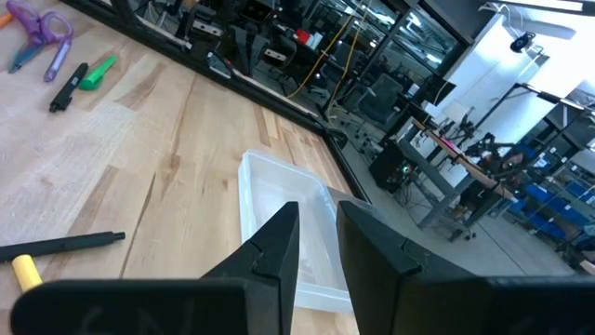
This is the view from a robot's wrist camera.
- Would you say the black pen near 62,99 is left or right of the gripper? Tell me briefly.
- Should be left.
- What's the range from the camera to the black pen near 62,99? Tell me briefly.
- Somewhere near 32.4 cm.
